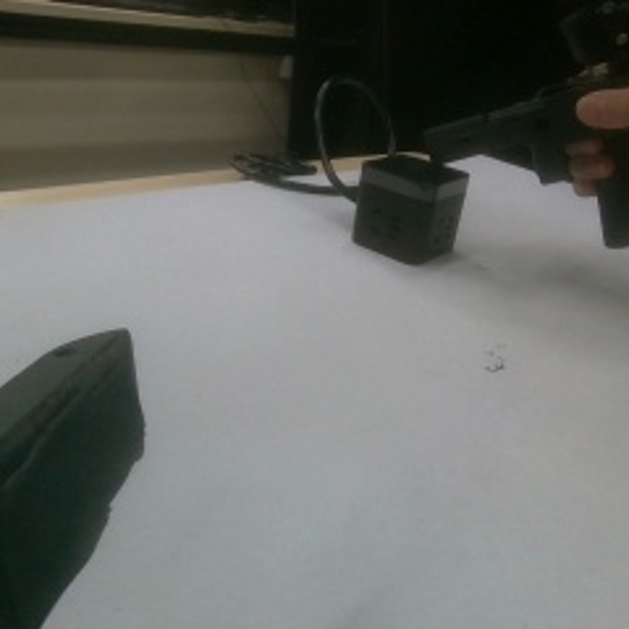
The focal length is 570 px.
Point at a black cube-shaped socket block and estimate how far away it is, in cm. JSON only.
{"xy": [412, 190], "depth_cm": 36.6}
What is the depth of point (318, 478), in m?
0.205
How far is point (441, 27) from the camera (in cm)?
103.7
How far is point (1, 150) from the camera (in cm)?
134.4
